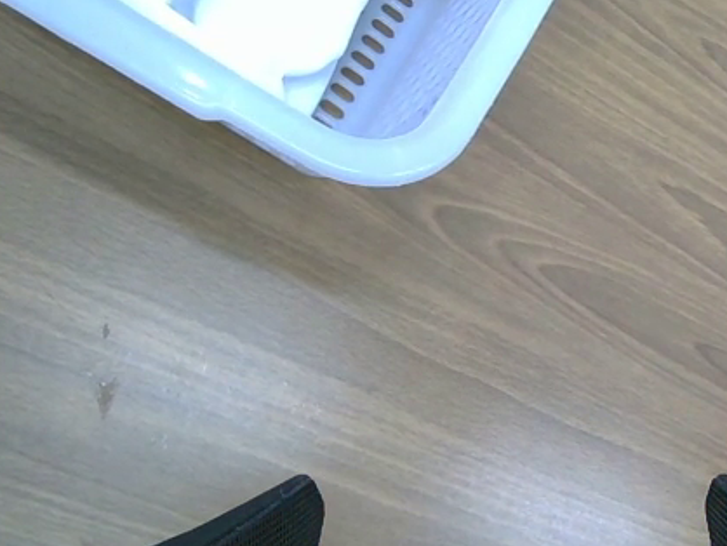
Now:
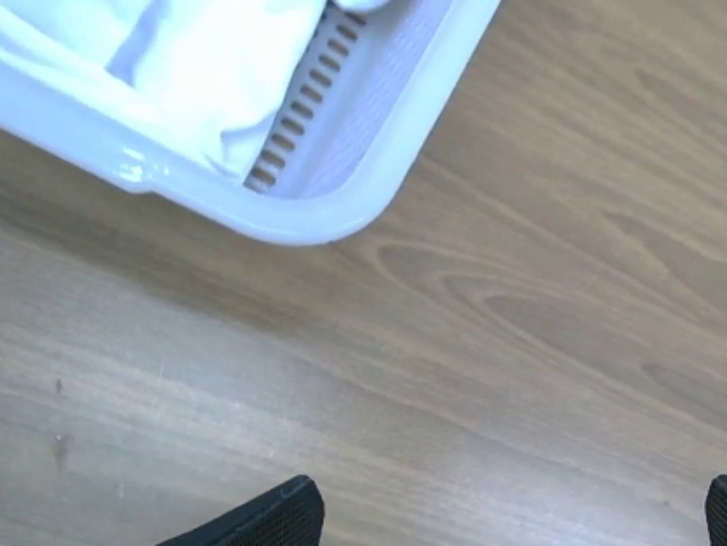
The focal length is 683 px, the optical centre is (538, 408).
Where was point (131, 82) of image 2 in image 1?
[192, 18]
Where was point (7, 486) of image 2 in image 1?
[51, 430]
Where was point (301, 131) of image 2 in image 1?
[361, 81]
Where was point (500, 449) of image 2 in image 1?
[548, 422]
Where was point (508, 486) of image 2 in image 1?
[555, 460]
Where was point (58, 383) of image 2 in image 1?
[105, 328]
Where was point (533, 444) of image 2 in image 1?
[581, 419]
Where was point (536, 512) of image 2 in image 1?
[582, 489]
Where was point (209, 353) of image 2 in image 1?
[258, 306]
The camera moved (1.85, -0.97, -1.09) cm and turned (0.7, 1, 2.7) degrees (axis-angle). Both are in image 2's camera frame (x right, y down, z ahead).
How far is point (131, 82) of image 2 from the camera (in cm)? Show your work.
In image 1: (192, 18)
Lens distortion: small
Corrected for the turn = (192, 18) rotated by (-0.7, -1, -2.7) degrees = (161, 42)
Shift in y = 42 − 82 = -40 px
Pixels from centre = 42 − 408 = -366 px
Depth = (focal length × move down − pixels from centre × move ahead) ÷ shift = (683 × (-0.97) − (-366) × (-1.09)) ÷ (-40) = (-662.51 − 398.94) ÷ (-40) = -1061.45 ÷ (-40) = 26.5 cm
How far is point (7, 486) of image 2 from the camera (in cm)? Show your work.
In image 1: (51, 430)
Lens distortion: too large to triangulate
Depth ≈ 25.7 cm
